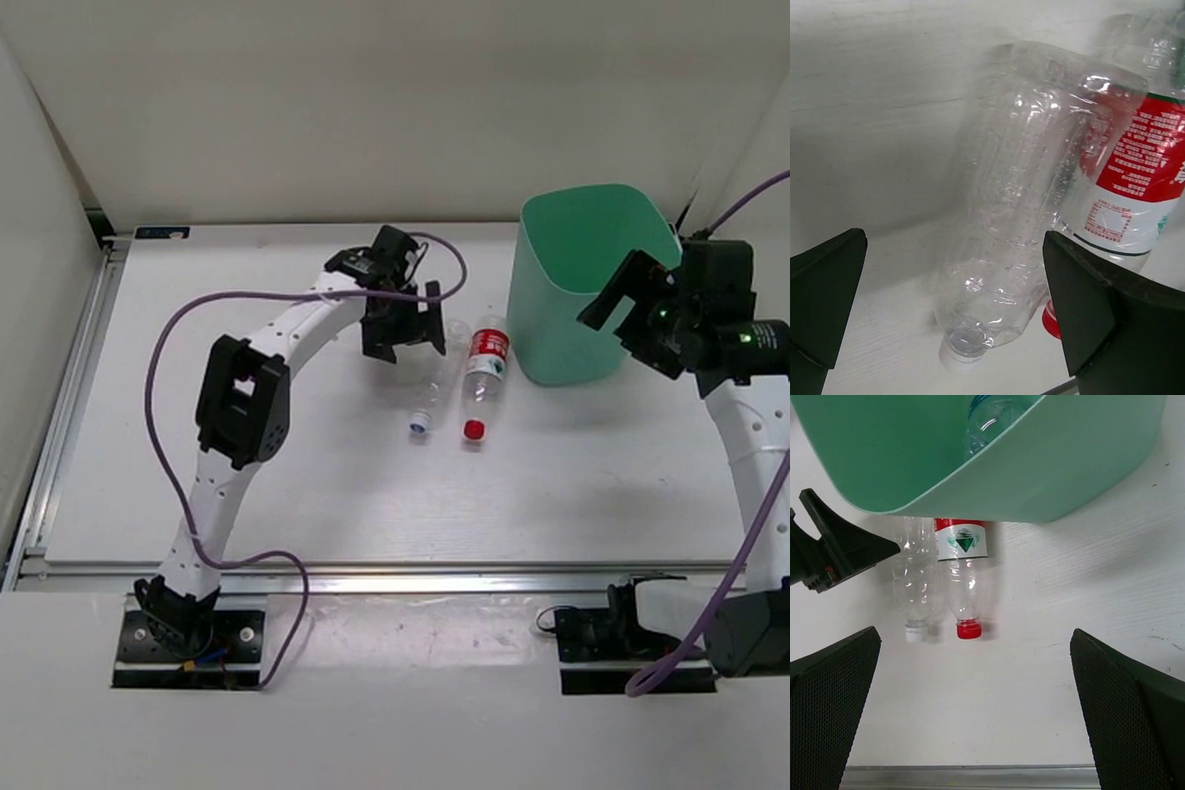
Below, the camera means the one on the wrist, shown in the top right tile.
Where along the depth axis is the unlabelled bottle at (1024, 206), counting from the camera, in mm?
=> About 227 mm.
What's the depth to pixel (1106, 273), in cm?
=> About 9.4 cm.
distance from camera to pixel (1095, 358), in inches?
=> About 3.6 in.
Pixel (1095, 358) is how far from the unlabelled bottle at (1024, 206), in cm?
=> About 14.1 cm.
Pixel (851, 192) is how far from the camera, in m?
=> About 0.168 m.
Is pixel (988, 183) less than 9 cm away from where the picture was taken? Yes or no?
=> No.
